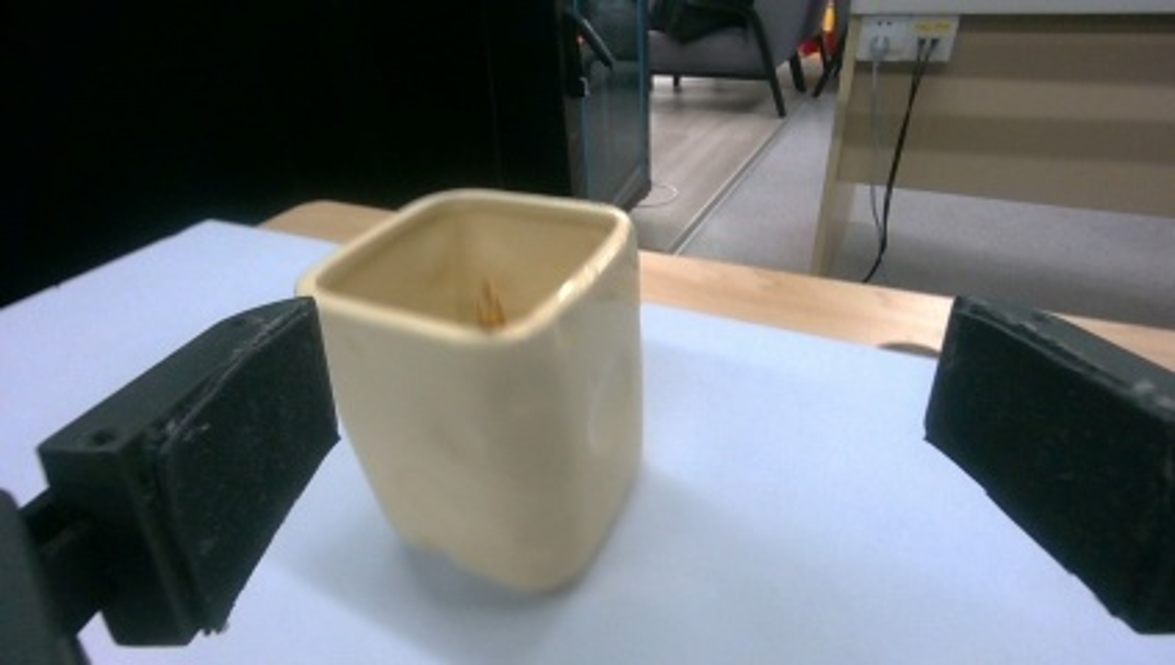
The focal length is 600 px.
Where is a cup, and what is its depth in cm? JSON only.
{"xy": [478, 297], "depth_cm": 23.5}
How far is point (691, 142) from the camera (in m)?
2.752
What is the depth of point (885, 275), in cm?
175.0
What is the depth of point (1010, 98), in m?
1.166
